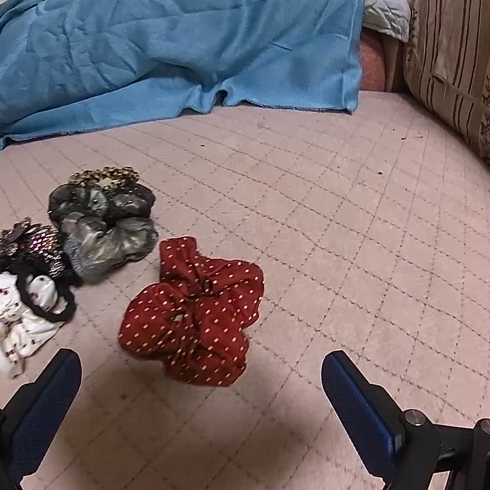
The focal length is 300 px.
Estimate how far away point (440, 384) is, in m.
0.143
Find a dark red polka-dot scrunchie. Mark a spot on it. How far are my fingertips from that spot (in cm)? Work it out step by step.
Where the fingertips would meet: pixel (203, 348), depth ≈ 12.9 cm
Dark red polka-dot scrunchie: pixel (188, 320), depth ≈ 18.4 cm
Ahead = object depth - fingertip depth = 18.4 - 12.9 = 5.5 cm
Right of the fingertips ≈ -0.9 cm
Down from the fingertips ≈ -0.3 cm
Straight-line distance = √(ahead² + right² + down²) = √(5.5² + (-0.9)² + (-0.3)²) = 5.6 cm
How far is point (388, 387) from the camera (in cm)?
15.3
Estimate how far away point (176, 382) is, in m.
0.180
